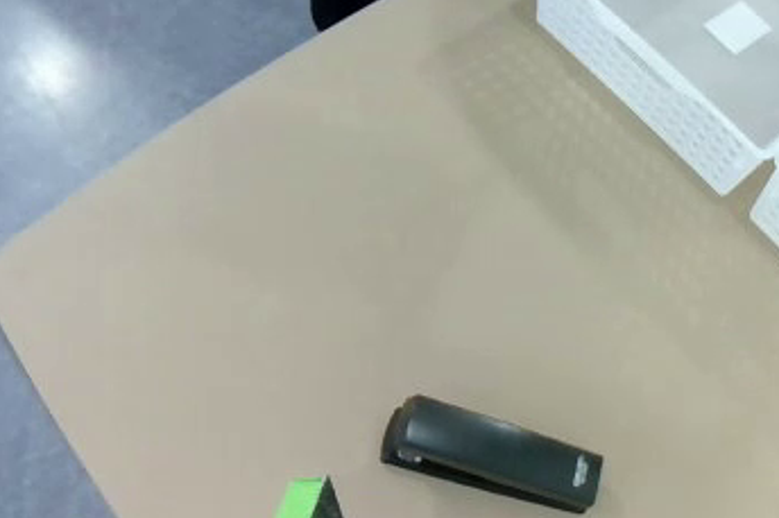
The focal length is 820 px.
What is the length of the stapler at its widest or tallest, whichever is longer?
11.7 centimetres
